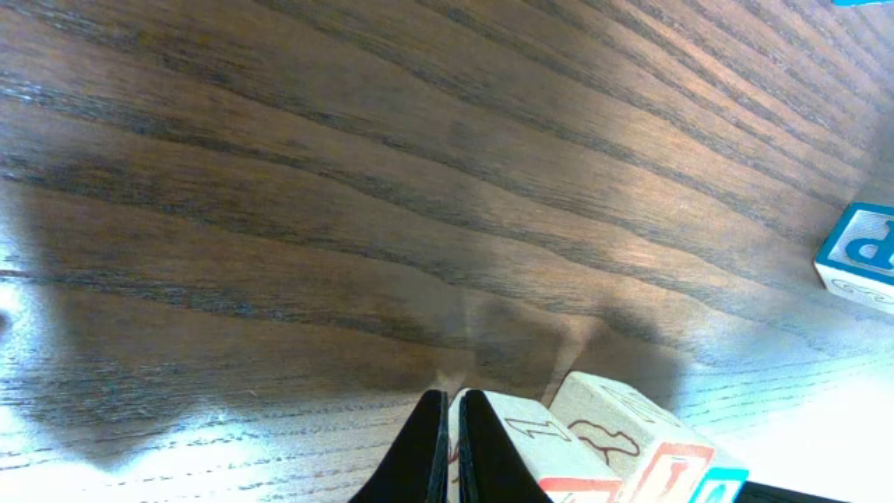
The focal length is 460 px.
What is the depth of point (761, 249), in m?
0.156
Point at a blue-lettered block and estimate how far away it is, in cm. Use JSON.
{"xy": [859, 252], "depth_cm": 16.7}
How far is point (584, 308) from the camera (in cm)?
12.1
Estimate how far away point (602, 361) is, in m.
0.132
